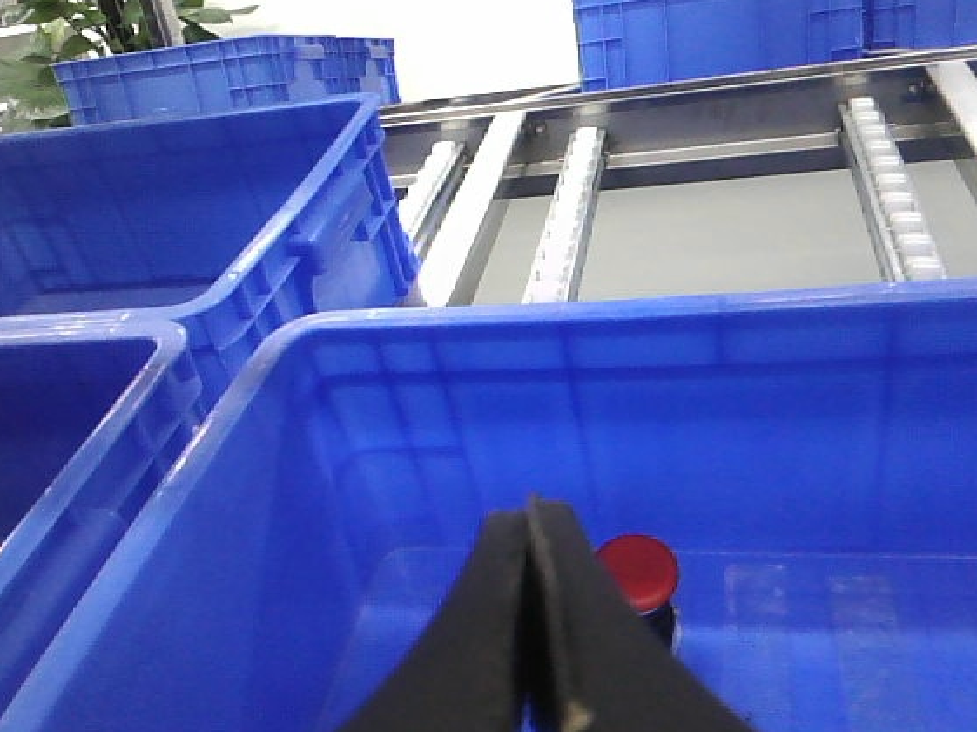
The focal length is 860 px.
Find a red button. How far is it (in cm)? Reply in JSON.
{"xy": [643, 565], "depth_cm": 37.6}
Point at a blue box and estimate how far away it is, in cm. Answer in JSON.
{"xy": [229, 74], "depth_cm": 148.0}
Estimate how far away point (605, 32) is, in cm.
134.9
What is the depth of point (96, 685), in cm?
28.2
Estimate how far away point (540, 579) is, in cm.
9.2
